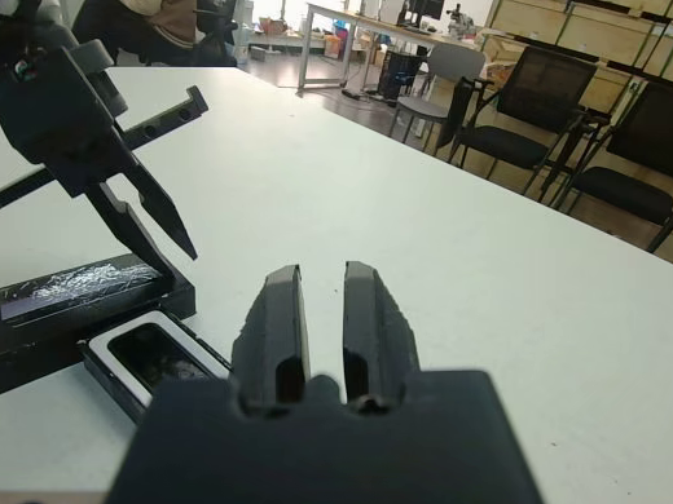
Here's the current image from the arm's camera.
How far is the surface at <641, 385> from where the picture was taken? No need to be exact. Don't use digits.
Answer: twelve inches
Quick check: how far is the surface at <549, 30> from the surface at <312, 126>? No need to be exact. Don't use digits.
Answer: one hundred forty-six inches
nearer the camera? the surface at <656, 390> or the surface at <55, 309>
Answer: the surface at <55, 309>
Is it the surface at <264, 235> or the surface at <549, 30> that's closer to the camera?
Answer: the surface at <264, 235>
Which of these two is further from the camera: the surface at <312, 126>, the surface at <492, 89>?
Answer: the surface at <492, 89>
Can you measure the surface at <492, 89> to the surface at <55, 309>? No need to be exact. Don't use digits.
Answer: one hundred forty-one inches
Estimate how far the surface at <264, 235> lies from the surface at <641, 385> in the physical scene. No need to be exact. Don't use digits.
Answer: fourteen inches
